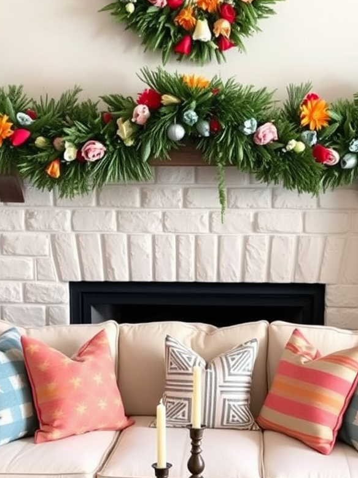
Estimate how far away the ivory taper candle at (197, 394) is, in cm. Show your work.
Edges: (196, 366), (196, 429)
Physical size ≈ 15.3 cm
Size in the image = 429 − 366 = 63 px
Focal length ≈ 830 px
Depth = focal length × physical size ÷ size in the image = 830 × 15.3 ÷ 63 = 201.6 cm
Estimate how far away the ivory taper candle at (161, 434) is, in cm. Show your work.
Edges: (161, 400), (161, 468)
Physical size ≈ 16.1 cm
Size in the image = 468 − 400 = 68 px
Depth = focal length × physical size ÷ size in the image = 830 × 16.1 ÷ 68 = 196.5 cm
